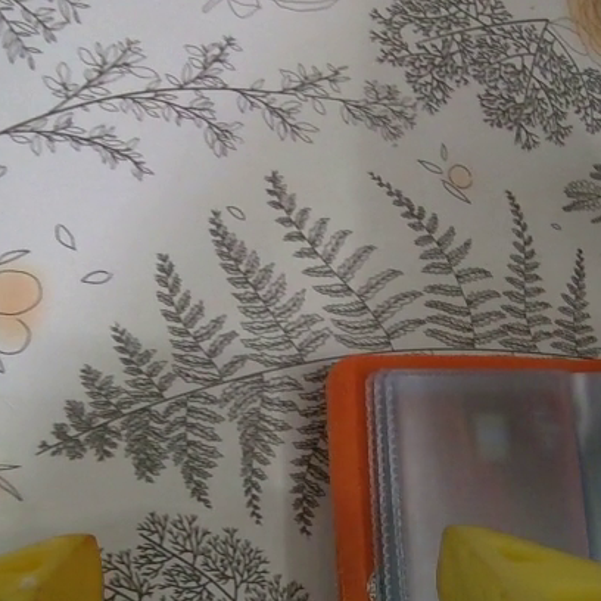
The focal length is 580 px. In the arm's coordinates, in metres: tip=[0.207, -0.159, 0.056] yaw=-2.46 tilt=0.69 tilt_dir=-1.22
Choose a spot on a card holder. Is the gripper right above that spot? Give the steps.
Card holder: pixel (351, 480)
Where the gripper would land: (221, 529)
Error right in the image ≈ 0.025 m
Error up in the image ≈ 0.010 m
Image right, in the arm's axes = (cos(yaw), sin(yaw)) = (cos(-2.46), sin(-2.46)) = (-0.777, -0.630)
Image up, in the arm's axes = (-sin(yaw), cos(yaw)) = (0.630, -0.777)
Move = error right × image right + error up × image up = 0.025 × (-0.777, -0.630) + 0.010 × (0.630, -0.777) = (-0.013, -0.024) m
Goal = tip + move = (0.207, -0.159) + (-0.013, -0.024) = (0.194, -0.183) m
Distance to move = √((-0.013)² + (-0.024)²) = 0.027 m
Lined up (within 0.02 m)? 0.027 ≥ 0.02, so no
